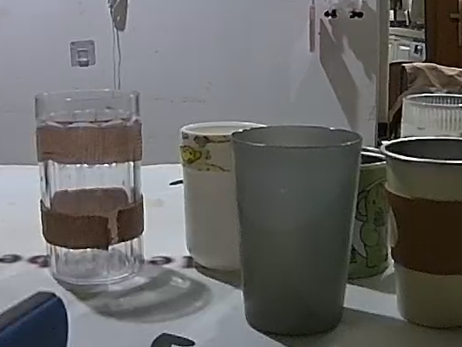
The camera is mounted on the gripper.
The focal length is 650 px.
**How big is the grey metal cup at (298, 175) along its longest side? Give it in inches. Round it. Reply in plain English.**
The maximum extent of the grey metal cup at (298, 175) is roughly 5 inches.

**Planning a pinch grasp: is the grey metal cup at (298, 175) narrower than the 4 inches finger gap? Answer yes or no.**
yes

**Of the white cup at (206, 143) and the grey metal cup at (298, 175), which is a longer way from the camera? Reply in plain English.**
Between the white cup at (206, 143) and the grey metal cup at (298, 175), the one lying at greater depth is the white cup.

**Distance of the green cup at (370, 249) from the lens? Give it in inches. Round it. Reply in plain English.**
The green cup at (370, 249) lies at roughly 18 inches from the camera.

